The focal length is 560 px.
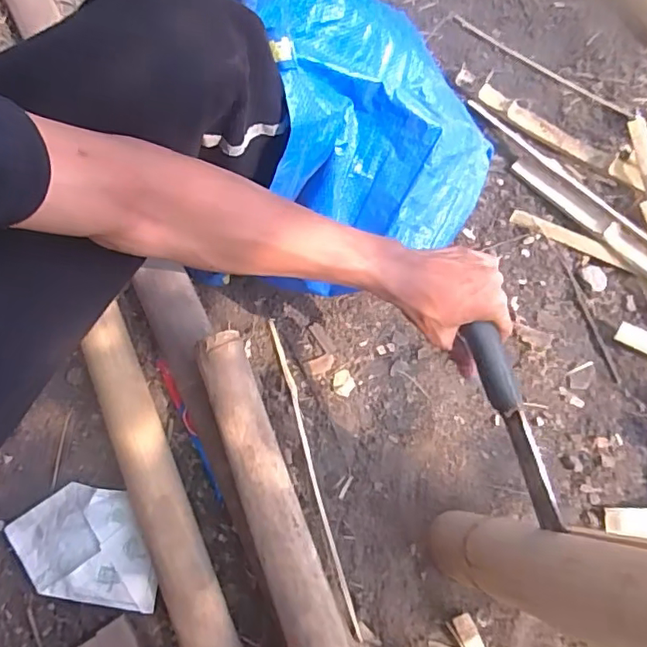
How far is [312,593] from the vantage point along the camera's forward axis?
1.942ft

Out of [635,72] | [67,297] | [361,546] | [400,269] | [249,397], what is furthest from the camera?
[635,72]

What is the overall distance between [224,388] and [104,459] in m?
0.21

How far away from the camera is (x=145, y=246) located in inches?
14.45

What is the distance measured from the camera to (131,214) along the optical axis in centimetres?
33.7

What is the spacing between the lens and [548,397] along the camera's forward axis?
82.2 cm

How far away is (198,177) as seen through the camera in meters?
0.37

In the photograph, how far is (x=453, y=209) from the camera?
71.2cm

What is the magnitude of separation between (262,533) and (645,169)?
0.74 metres

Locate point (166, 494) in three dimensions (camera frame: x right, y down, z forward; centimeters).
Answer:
(-18.9, 19.8, 66.8)

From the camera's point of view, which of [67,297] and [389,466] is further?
[389,466]

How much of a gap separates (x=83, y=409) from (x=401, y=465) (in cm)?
42.5

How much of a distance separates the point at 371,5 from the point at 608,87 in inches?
19.42

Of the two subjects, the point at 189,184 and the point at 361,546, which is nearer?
the point at 189,184

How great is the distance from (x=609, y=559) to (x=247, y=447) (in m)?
0.33

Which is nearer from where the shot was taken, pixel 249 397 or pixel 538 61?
pixel 249 397

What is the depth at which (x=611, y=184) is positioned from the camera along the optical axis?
87.7cm

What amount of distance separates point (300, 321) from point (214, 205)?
0.43m

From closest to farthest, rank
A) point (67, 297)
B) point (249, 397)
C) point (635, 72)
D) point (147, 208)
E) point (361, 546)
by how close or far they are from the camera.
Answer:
point (147, 208), point (67, 297), point (249, 397), point (361, 546), point (635, 72)

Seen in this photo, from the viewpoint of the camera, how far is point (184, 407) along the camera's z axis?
72.2 cm

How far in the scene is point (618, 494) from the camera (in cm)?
79.9

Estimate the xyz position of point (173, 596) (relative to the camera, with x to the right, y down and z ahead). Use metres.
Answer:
(-0.171, 0.298, 0.644)

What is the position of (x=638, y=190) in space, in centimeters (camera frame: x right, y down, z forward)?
(45.4, -20.2, 87.2)
